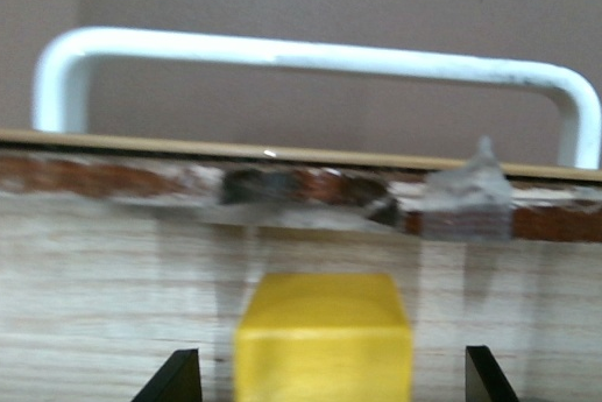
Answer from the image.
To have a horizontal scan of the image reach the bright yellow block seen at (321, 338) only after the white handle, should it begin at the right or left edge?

left

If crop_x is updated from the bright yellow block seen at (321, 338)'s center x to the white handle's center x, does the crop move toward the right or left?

left

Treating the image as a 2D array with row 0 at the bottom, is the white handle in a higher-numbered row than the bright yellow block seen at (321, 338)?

yes

